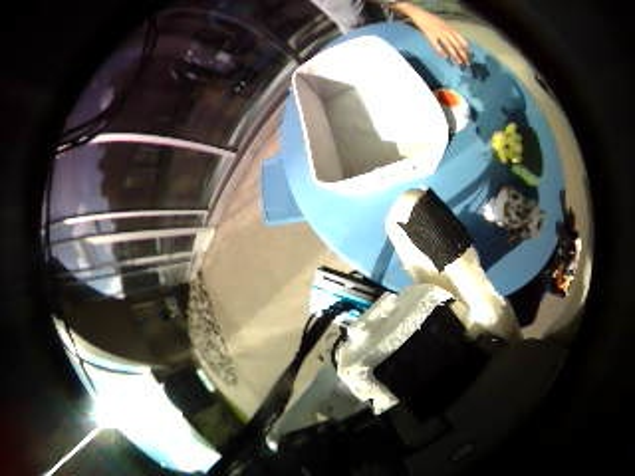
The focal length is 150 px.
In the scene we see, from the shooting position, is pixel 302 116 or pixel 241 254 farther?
pixel 241 254

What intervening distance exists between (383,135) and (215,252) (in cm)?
312.0

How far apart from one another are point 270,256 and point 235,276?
103.4cm

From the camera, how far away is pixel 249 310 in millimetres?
2094

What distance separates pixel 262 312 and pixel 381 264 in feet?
6.729

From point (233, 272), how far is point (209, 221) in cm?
94.3

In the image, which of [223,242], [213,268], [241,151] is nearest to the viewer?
[241,151]

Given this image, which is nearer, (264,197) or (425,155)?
(425,155)

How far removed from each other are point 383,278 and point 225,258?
8.632ft

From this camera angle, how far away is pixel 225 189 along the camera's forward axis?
5.978ft

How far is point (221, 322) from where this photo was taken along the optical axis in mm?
2960

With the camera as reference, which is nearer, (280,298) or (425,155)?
(425,155)

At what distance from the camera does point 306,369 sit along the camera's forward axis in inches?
63.02

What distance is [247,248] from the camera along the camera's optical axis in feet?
6.242

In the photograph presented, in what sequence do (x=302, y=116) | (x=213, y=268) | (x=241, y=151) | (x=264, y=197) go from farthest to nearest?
1. (x=213, y=268)
2. (x=241, y=151)
3. (x=264, y=197)
4. (x=302, y=116)

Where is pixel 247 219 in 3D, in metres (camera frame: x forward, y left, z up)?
(1.838, 0.905, 0.200)

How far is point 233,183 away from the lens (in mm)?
1827

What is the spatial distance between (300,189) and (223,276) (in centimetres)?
276.0

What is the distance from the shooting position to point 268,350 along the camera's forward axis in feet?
6.506

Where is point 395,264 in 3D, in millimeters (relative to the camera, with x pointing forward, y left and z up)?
(340, -193, -74)

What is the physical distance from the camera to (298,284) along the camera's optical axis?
1.488 m

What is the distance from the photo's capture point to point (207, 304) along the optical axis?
3.144 meters

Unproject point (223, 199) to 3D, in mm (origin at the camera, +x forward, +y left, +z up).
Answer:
(1957, 1373, 518)
